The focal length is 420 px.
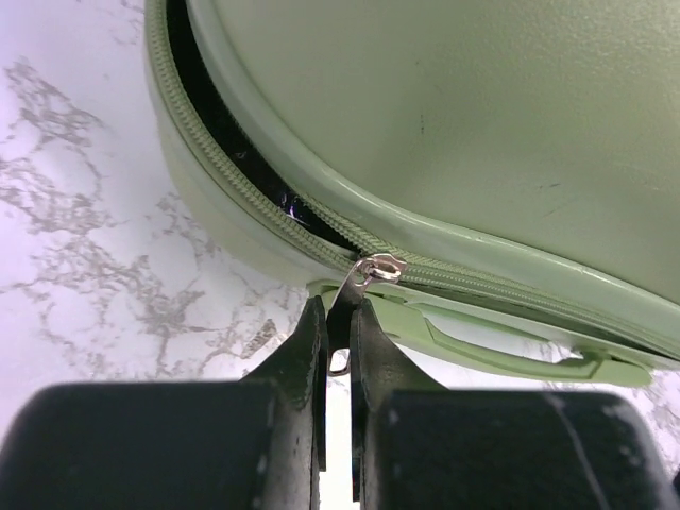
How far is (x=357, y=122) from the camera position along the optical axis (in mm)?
118

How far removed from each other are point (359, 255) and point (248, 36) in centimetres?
7.1

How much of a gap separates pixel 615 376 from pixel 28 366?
29.1 cm

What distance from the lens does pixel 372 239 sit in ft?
0.437

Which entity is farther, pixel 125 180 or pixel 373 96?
pixel 125 180

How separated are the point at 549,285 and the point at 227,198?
11.2cm

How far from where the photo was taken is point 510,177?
124mm

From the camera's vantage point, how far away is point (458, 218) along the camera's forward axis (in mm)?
131

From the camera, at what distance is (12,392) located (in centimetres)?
18.4

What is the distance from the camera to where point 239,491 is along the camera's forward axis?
0.036 metres

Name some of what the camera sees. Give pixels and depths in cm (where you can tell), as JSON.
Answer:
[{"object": "zipper", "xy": [213, 170], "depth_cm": 12.7}, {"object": "metal slider", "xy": [379, 269], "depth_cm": 13.5}, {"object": "green side handle", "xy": [499, 351]}]

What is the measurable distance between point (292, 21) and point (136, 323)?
16.7 cm

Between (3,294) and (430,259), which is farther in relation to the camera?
(3,294)

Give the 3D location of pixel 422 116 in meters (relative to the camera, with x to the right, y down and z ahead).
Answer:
(0.021, -0.039, 0.116)

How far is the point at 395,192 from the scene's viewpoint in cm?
12.7

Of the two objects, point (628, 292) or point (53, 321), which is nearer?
point (628, 292)

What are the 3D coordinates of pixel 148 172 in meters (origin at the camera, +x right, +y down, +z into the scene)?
(-0.108, -0.046, 0.226)

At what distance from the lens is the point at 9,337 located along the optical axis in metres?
0.187
